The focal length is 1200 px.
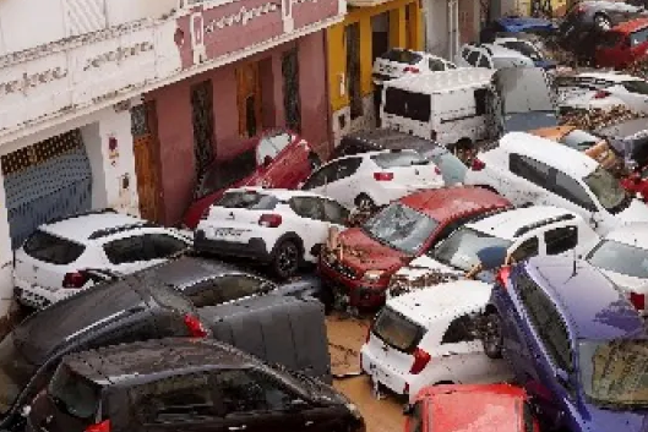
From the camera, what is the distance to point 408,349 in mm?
14236

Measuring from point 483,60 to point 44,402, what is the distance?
1892cm

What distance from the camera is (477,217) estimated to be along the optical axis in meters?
17.8

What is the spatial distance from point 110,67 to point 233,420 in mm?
7802

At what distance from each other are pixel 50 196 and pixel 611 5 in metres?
21.7

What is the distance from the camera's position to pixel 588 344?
1253 cm

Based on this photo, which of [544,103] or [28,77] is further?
[544,103]

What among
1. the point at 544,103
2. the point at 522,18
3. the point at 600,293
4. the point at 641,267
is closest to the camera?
the point at 600,293

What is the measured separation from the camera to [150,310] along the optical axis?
13.8 meters

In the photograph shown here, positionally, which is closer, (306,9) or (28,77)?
(28,77)

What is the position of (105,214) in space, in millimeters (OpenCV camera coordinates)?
(-3158, -32, 18299)

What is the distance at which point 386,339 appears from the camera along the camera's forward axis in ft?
47.7

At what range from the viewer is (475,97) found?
2517 centimetres

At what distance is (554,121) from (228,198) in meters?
8.59

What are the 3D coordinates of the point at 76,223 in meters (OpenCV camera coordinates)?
(-3.48, 0.09, 17.83)

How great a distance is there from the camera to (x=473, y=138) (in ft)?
82.9

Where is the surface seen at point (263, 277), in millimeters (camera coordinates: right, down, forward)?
(-857, 892, 18042)

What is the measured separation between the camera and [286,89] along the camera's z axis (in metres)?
25.6

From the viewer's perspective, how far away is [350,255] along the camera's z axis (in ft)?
57.3

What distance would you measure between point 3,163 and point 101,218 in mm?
1546

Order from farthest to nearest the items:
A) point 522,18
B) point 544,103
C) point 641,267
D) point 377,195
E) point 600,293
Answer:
point 522,18
point 544,103
point 377,195
point 641,267
point 600,293

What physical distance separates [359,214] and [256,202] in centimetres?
228
